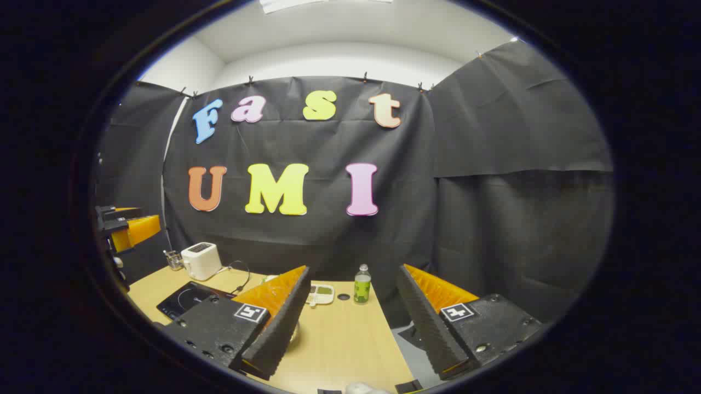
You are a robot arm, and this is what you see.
Q1. Find the depth of point x=266, y=118. Measure in metres. Leave out the unit.
A1. 0.904

Q2. Camera-to-point x=210, y=169 range, in metres? Leave out the unit.
A2. 0.829

Q3. Can you tell me whether point x=310, y=302 or point x=345, y=292 is closer to the camera?
A3. point x=310, y=302

